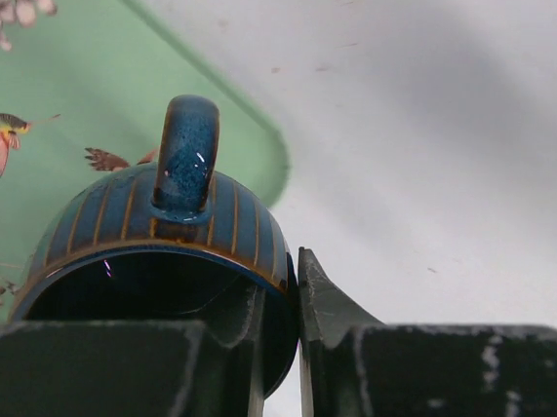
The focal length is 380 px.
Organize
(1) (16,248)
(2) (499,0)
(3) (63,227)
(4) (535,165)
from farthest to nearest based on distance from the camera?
(1) (16,248), (4) (535,165), (2) (499,0), (3) (63,227)

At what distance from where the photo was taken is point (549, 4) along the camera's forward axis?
0.864 feet

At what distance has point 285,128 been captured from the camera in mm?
297

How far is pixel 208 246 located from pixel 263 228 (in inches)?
0.95

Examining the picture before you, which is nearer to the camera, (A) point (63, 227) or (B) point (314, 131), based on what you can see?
(A) point (63, 227)

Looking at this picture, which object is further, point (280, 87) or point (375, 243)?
point (375, 243)

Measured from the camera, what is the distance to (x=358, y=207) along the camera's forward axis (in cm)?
31.2

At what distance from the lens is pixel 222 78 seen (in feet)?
0.945

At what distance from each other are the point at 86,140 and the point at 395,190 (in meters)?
0.250

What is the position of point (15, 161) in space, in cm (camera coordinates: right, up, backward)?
(-21.2, 3.8, -31.1)

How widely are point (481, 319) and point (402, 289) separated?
7.9 cm

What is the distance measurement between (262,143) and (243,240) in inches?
7.93

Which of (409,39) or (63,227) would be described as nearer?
(63,227)

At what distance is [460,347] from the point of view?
0.108ft

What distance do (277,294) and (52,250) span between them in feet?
0.200

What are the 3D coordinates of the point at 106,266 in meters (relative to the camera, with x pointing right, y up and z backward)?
(-0.061, -0.021, -0.137)

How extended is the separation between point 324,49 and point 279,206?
0.411 ft

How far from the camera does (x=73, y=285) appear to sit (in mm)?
124

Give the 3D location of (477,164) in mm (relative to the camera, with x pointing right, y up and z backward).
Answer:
(158, 35, -297)

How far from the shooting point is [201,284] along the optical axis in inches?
6.06

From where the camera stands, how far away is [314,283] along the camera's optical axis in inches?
4.10

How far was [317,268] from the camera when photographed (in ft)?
0.391

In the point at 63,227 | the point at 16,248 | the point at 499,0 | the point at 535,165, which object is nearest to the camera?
the point at 63,227
